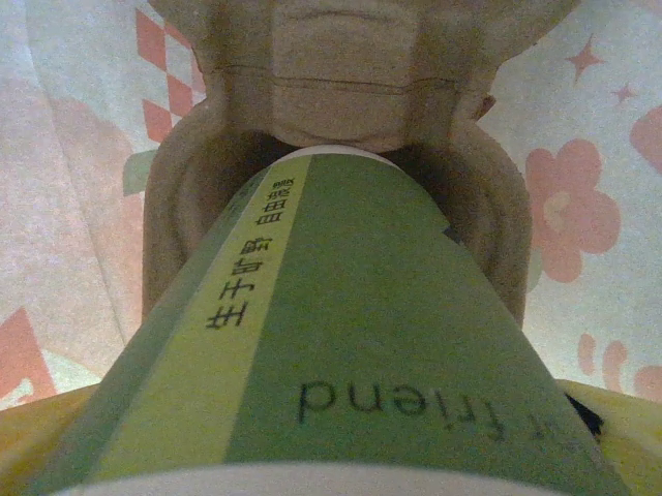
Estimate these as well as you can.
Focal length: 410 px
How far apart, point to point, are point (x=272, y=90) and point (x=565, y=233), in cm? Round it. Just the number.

11

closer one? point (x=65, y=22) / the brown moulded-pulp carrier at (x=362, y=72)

brown moulded-pulp carrier at (x=362, y=72)

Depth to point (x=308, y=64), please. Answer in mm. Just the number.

113

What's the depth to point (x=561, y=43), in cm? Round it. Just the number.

13

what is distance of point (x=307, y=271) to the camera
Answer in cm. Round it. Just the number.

7

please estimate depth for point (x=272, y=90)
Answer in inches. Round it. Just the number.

5

